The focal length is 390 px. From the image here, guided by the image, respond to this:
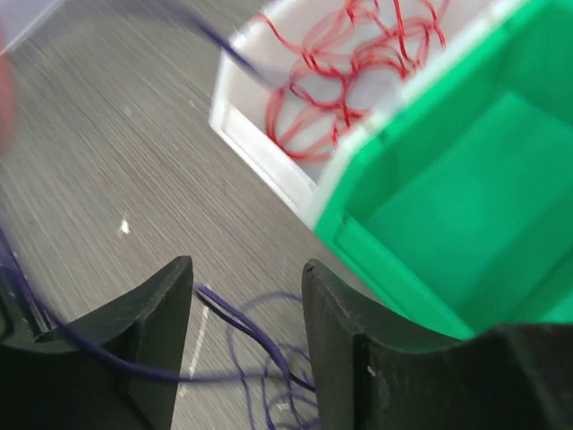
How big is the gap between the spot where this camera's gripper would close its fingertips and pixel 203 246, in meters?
0.156

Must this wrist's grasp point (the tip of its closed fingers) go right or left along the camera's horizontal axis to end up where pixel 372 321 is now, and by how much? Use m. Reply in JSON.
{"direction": "right", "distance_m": 0.035}

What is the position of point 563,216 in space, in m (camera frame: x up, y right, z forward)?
(-0.001, 0.167, 0.247)

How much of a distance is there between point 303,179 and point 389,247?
74 mm

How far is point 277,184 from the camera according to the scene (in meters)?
0.262

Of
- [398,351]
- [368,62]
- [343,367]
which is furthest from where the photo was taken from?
[368,62]

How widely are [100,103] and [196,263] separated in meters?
0.212

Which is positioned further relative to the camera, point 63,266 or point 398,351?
point 63,266

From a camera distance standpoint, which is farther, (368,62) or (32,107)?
(32,107)

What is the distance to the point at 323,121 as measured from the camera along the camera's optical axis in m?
0.306

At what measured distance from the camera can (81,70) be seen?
40.4cm

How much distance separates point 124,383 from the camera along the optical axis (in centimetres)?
6.8

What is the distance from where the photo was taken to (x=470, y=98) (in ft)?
0.773

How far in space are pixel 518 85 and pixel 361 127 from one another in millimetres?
134

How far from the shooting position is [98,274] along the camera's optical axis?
1.016 ft

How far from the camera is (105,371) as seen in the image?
2.34 inches

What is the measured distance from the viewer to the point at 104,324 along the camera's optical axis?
0.079 m

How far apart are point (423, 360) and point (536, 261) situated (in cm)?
23.6

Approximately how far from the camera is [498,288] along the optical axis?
0.241 meters

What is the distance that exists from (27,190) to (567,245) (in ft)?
1.448

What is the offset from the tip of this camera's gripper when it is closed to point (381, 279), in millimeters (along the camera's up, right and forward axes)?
(-17, 70, 75)

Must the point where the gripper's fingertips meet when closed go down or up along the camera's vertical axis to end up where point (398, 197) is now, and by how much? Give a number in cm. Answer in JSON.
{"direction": "up", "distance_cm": 3.2}

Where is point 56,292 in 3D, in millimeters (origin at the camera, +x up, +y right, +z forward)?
(-66, -197, 313)

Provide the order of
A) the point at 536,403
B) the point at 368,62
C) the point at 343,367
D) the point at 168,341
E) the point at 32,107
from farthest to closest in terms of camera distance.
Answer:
the point at 32,107, the point at 368,62, the point at 168,341, the point at 343,367, the point at 536,403

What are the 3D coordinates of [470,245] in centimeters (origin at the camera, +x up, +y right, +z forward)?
(-1.9, 11.5, 25.3)

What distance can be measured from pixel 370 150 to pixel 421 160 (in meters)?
0.068

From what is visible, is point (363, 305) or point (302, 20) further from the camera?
point (302, 20)
